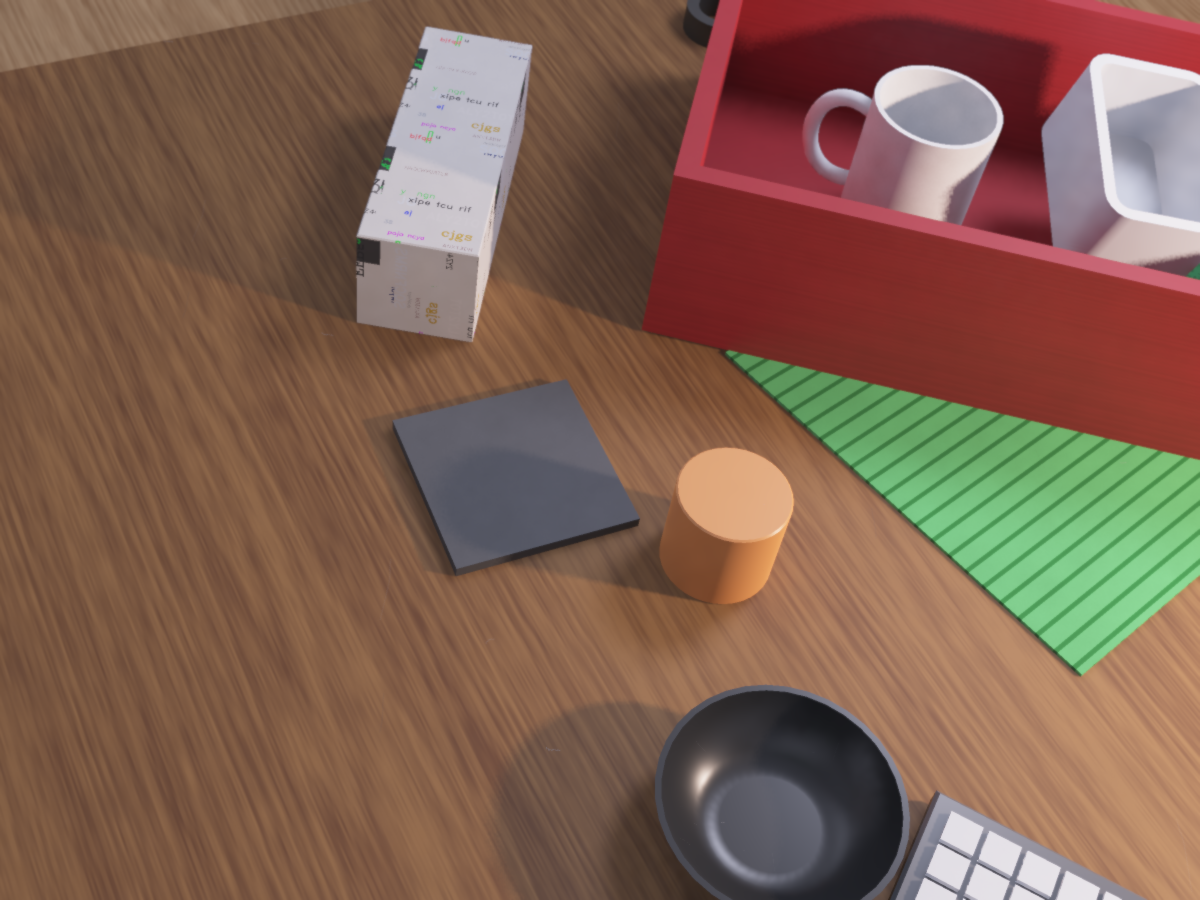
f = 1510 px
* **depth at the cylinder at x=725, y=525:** 29.3 inches
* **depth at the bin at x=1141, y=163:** 37.5 inches
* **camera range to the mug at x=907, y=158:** 35.1 inches
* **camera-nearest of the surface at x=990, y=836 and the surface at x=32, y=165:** The surface at x=990, y=836
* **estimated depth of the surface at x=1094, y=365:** 33.4 inches
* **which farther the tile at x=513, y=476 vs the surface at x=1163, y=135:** The surface at x=1163, y=135
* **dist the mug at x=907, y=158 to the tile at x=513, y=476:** 12.0 inches
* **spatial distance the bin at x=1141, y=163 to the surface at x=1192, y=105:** 1.9 inches
